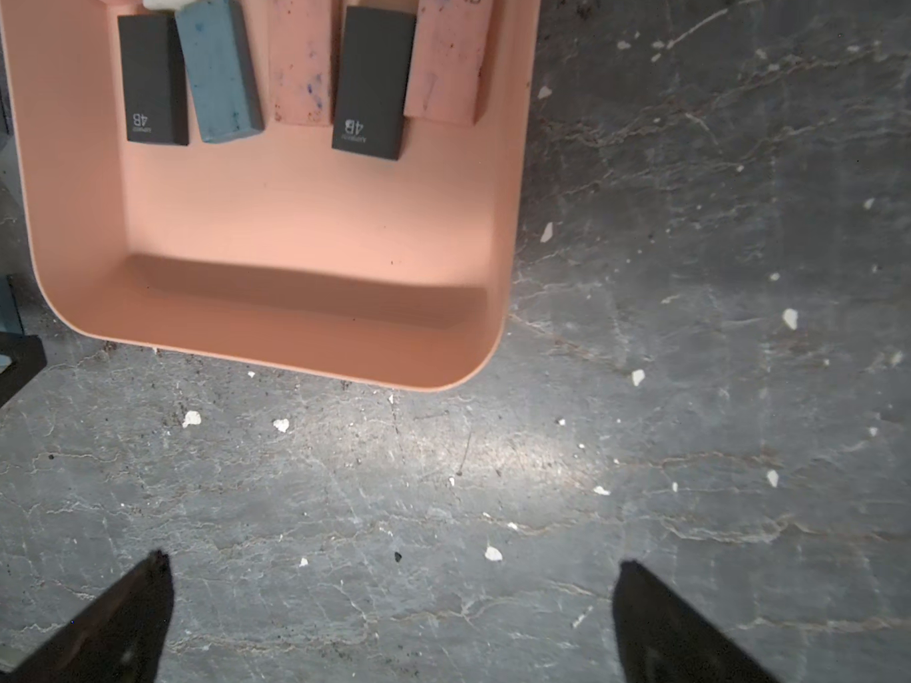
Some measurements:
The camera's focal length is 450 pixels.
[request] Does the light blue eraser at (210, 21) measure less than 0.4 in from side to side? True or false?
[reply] false
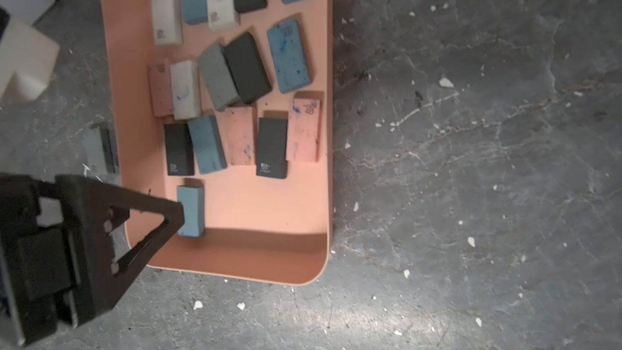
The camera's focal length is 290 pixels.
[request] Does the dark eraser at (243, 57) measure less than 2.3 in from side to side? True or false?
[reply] true
